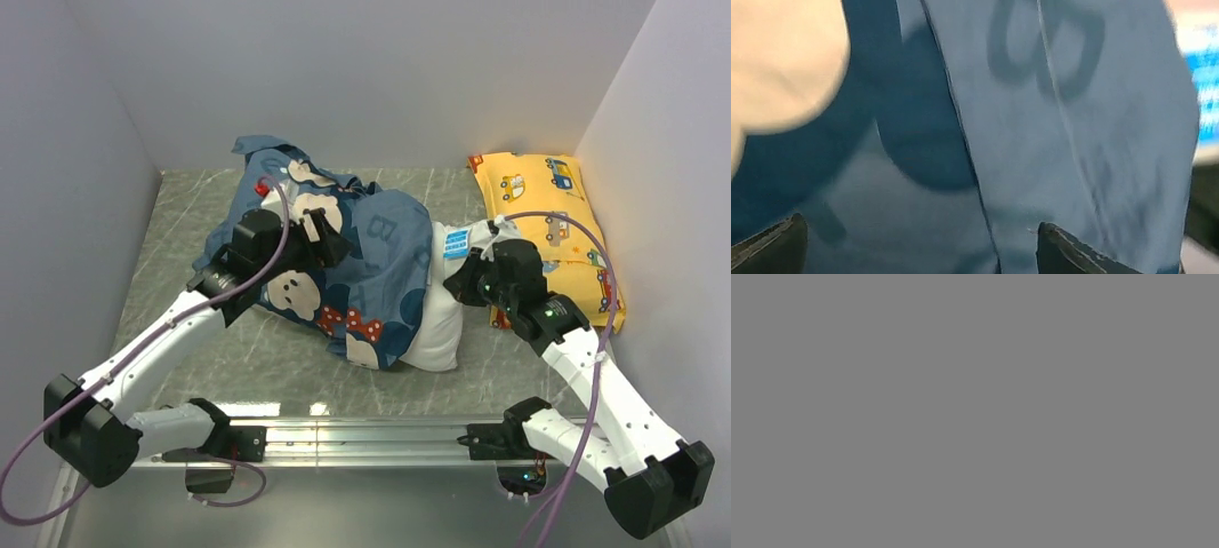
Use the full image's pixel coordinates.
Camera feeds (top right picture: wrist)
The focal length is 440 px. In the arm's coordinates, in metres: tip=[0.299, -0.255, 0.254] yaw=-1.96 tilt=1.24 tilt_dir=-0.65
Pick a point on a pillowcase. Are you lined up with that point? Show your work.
Pillowcase: at (1051, 76)
Going straight down, the gripper lands at: (872, 239)
Error right in the picture ≈ 0.054 m
Error up in the picture ≈ 0.070 m
Picture right, in the arm's axes = (cos(yaw), sin(yaw)) = (cos(-1.96), sin(-1.96)) = (-0.379, -0.925)
Picture up, in the arm's axes = (-sin(yaw), cos(yaw)) = (0.925, -0.379)
Move = error right × picture right + error up × picture up = 0.054 × (-0.379, -0.925) + 0.070 × (0.925, -0.379) = (0.044, -0.076) m
Target = tip + move = (0.299, -0.255) + (0.044, -0.076) = (0.343, -0.331) m
Distance to move = √(0.044² + (-0.076)²) = 0.088 m
Lined up (within 0.02 m)? 0.088 ≥ 0.02, so no
